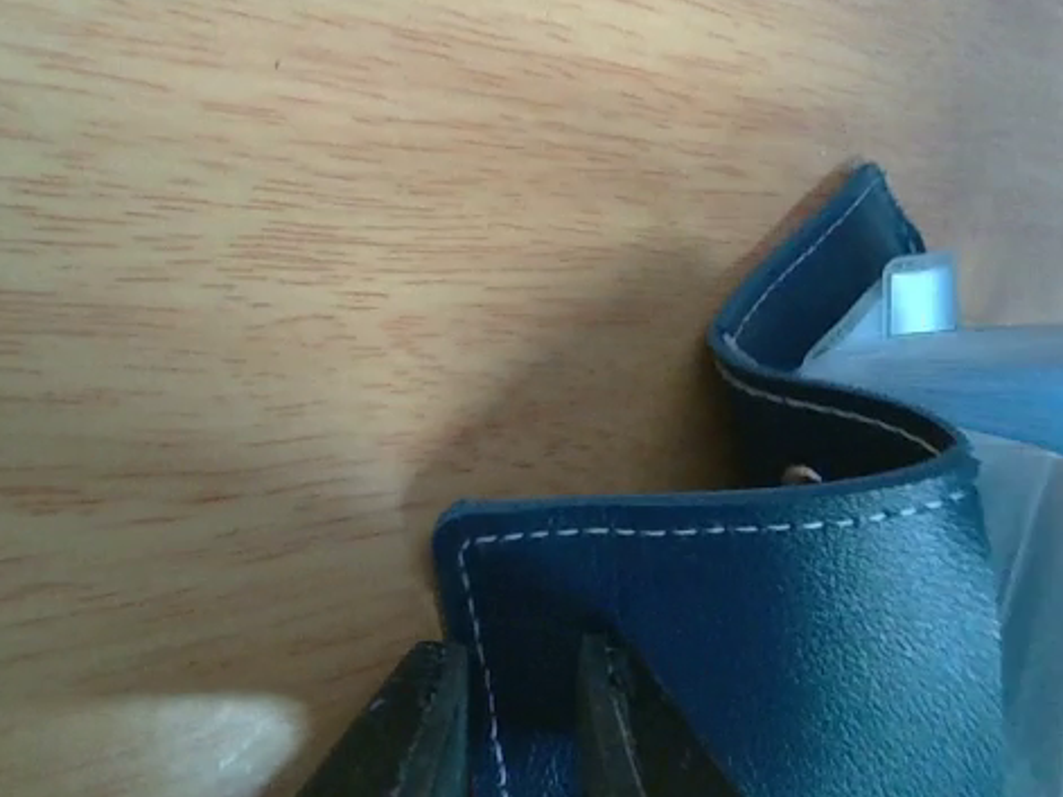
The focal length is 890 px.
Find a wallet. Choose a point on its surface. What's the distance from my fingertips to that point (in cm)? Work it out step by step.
Where the fingertips would meet: at (522, 692), depth ≈ 9.5 cm
Wallet: at (818, 624), depth ≈ 8.9 cm
Ahead = object depth - fingertip depth = 8.9 - 9.5 = -0.6 cm
Right of the fingertips ≈ 3.0 cm
Down from the fingertips ≈ -0.9 cm
Straight-line distance = sqrt(ahead^2 + right^2 + down^2) = sqrt((-0.6)^2 + 3.0^2 + (-0.9)^2) = 3.2 cm
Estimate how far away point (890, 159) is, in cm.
16.3
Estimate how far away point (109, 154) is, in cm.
7.7
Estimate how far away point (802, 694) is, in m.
0.091
